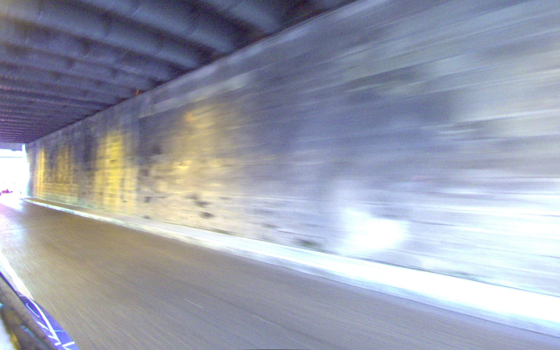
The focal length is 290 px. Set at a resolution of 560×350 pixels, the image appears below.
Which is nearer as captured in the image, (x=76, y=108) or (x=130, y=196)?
(x=130, y=196)

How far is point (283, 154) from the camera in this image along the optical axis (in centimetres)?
566

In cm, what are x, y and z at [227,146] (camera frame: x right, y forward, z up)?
(-115, 684, 62)

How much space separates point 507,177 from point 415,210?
1090mm

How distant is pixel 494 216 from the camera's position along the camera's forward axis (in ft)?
11.3

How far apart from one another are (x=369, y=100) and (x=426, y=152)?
1167 mm

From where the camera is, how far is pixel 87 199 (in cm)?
1366

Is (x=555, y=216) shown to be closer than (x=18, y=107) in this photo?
Yes

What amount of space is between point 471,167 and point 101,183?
1323 centimetres

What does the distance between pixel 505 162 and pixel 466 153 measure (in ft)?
1.31

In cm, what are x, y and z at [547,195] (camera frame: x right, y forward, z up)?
(293, 314, -22)

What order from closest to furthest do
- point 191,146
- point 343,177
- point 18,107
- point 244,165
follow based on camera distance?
point 343,177
point 244,165
point 191,146
point 18,107

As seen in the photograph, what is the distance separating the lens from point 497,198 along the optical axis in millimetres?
3440

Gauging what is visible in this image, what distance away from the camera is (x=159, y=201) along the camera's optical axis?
29.6 ft

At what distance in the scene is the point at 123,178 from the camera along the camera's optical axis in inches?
427

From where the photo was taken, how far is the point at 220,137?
7.06m

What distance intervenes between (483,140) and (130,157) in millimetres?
10482

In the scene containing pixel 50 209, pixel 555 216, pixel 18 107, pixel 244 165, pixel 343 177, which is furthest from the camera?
pixel 50 209

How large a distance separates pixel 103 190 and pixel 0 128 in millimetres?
12212

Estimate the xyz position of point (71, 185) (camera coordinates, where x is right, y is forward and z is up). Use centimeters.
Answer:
(-1096, 1559, -60)

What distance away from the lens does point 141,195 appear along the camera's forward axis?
9.78m

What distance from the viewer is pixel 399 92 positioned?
166 inches

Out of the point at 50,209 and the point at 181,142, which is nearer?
the point at 181,142
